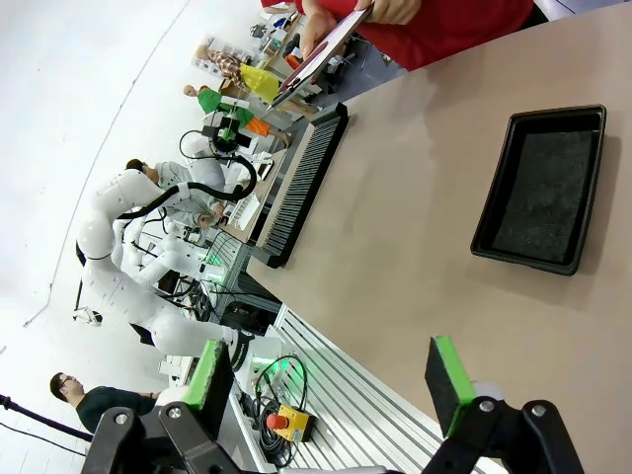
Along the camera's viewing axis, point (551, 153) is 33.6 cm out.
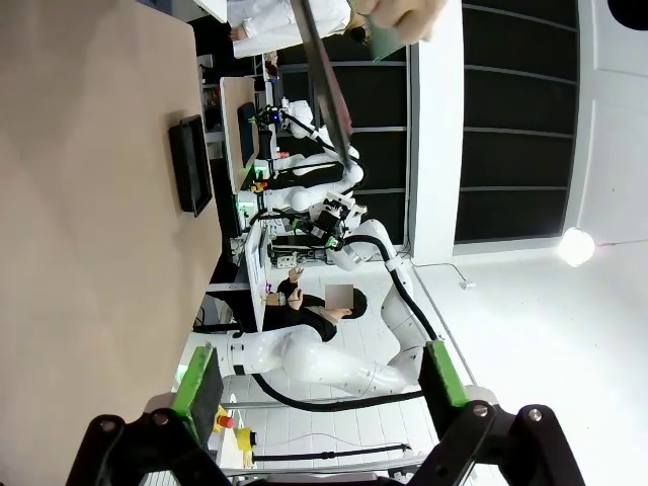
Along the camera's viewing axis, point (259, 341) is 93.7 cm out.
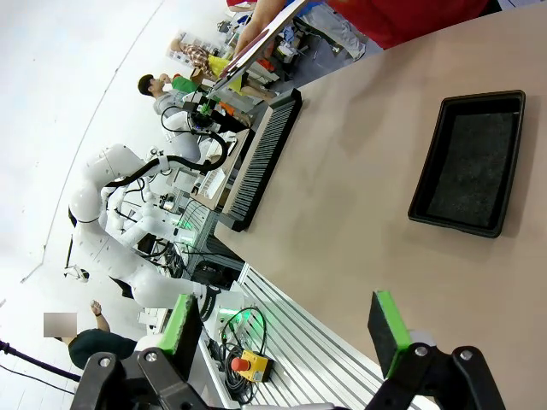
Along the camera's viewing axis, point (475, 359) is 7.8 cm out.
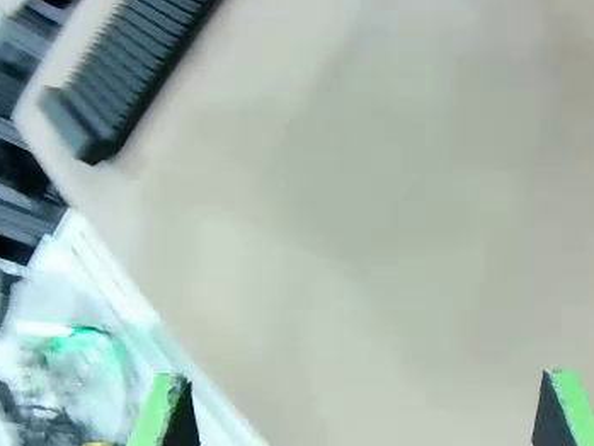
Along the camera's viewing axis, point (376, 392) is 43.1 cm out.
